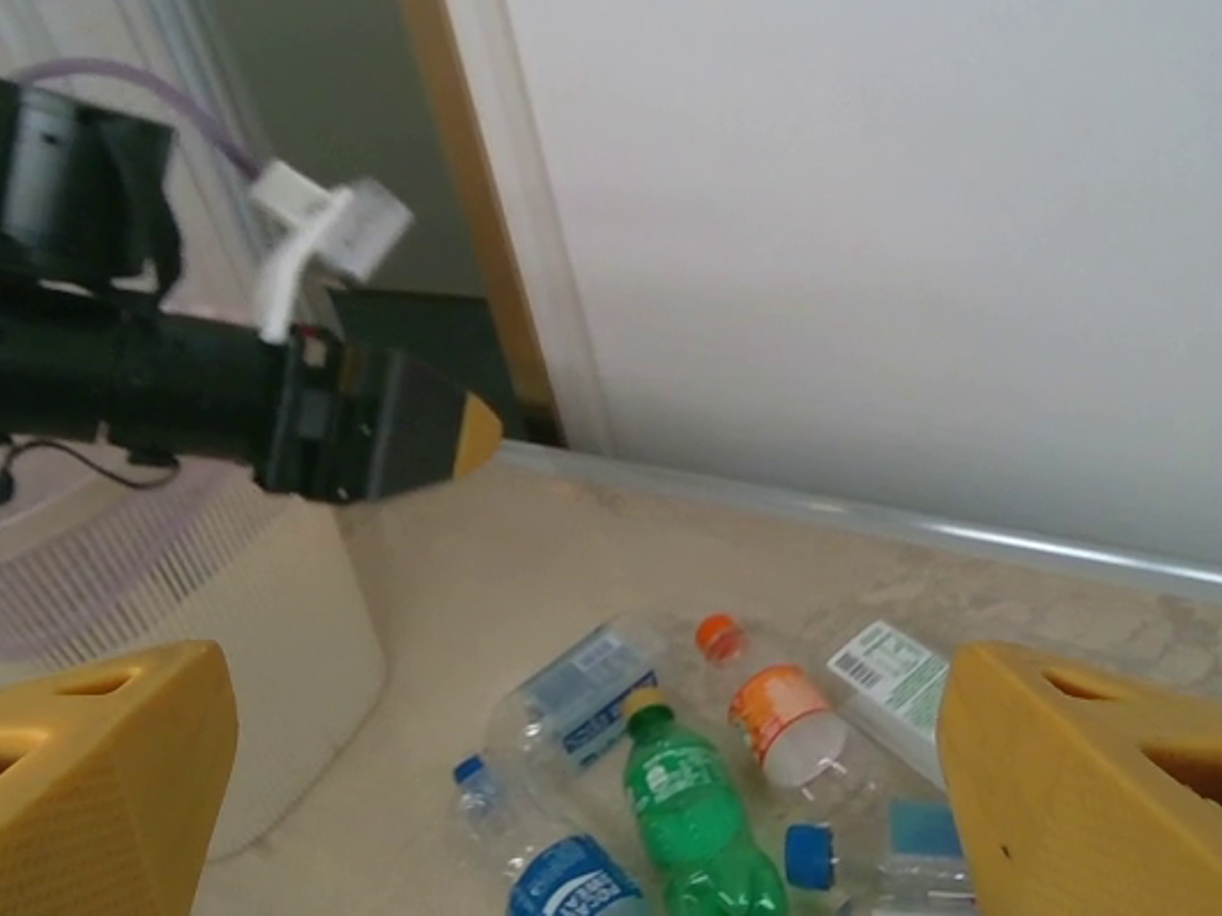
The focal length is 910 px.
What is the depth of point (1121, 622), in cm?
60.0
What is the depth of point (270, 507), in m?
0.572
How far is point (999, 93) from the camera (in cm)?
59.4
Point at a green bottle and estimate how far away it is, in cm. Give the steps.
Pixel: (709, 859)
Opposite edges: (640, 828), (737, 793)
Apparent span = √((737 - 640)² + (828 - 793)²) = 103 px
Actual span ≈ 5.8 cm
Depth = focal length × actual span / apparent span = 910 × 5.8 / 103 = 51.2 cm
